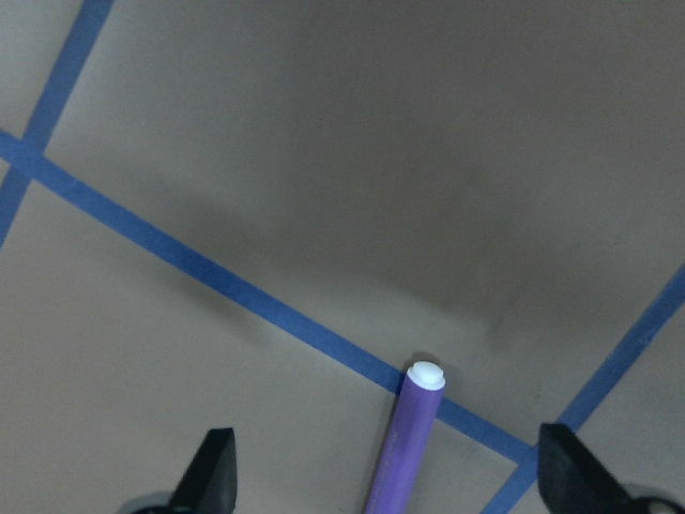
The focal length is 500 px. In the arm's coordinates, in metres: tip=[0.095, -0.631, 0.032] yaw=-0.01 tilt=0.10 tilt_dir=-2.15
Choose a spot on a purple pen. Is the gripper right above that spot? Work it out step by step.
Purple pen: pixel (422, 391)
Where the gripper would land: (382, 378)
Error right in the image ≈ 0.015 m
Error up in the image ≈ 0.000 m
Image right, in the arm's axes = (cos(yaw), sin(yaw)) = (cos(-0.01), sin(-0.01)) = (1.000, -0.010)
Image up, in the arm's axes = (-sin(yaw), cos(yaw)) = (0.010, 1.000)
Move = error right × image right + error up × image up = 0.015 × (1.000, -0.010) + 0.000 × (0.010, 1.000) = (0.015, 0.000) m
Target = tip + move = (0.095, -0.631) + (0.015, 0.000) = (0.110, -0.631) m
Length of the move = √(0.015² + 0.000²) = 0.015 m
Lined up (within 0.02 m)? 0.015 < 0.02, so yes
